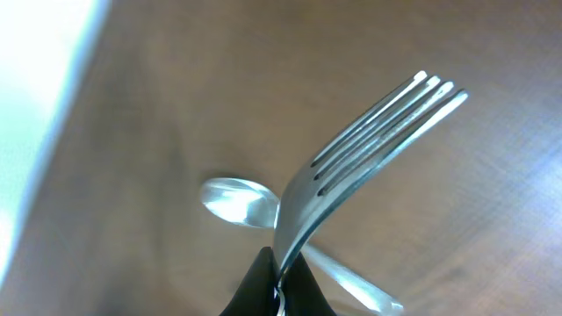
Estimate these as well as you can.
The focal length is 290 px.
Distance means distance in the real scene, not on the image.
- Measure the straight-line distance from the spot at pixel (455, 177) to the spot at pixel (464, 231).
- 4.2 centimetres.
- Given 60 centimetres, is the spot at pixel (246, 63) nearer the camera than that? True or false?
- True.
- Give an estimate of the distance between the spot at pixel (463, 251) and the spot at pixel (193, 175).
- 23.8 centimetres.
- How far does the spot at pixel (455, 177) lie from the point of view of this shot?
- 21.4 centimetres.
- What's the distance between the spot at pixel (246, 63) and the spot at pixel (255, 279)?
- 21.4 centimetres.
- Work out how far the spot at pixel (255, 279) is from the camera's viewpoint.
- 7.0 centimetres.
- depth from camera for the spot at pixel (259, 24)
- 24.4 centimetres.
